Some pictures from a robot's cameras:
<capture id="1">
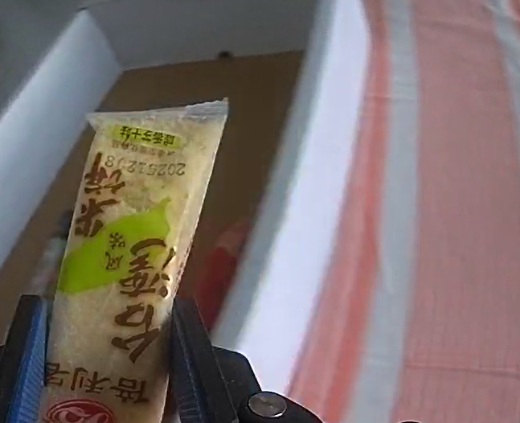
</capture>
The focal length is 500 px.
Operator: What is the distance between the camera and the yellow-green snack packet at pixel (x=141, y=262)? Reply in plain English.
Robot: The camera is 113mm from the yellow-green snack packet at pixel (x=141, y=262).
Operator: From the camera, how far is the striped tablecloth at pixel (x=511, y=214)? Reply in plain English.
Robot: I'd say 315mm.
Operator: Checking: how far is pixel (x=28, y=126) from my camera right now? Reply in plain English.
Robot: The camera is 444mm from pixel (x=28, y=126).
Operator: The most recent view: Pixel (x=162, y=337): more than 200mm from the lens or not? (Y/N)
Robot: N
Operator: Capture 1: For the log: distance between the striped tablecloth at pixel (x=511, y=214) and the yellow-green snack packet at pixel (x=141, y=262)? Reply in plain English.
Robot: roughly 288mm
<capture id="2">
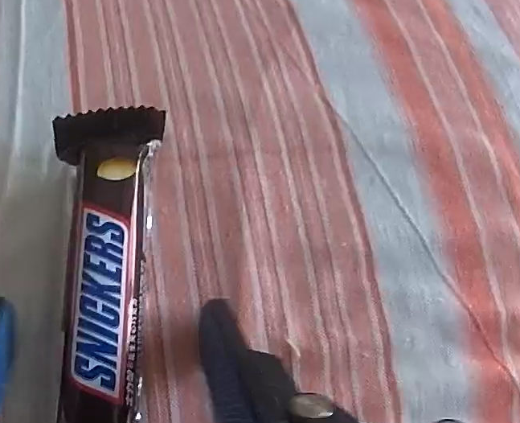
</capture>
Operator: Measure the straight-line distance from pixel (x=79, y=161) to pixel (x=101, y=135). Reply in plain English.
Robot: Just about 9mm.
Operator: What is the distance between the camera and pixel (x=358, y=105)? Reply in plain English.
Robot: About 166mm from the camera.
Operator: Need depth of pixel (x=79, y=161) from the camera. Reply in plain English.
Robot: Close to 116mm.
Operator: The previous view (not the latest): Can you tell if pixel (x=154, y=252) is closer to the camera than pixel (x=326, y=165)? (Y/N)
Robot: Y
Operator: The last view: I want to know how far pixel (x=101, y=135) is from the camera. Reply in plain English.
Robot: Its depth is about 115mm.
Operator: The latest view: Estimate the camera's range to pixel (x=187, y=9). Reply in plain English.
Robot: 168mm.
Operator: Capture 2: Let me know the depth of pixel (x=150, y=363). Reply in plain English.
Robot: The depth is 123mm.
